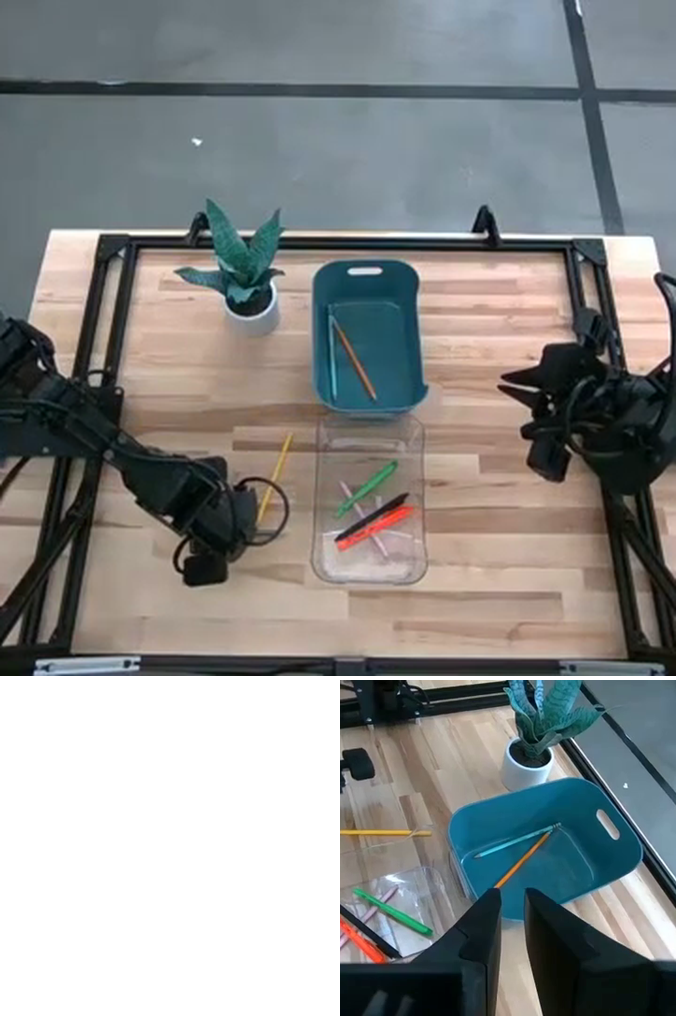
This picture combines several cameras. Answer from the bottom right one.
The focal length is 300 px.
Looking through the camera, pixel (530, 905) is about 9.4 cm away.
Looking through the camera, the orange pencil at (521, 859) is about 56.0 cm away.
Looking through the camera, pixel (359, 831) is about 52.1 cm away.
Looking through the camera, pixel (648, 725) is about 243.4 cm away.
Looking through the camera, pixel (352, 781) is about 57.7 cm away.
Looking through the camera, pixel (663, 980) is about 3.7 cm away.
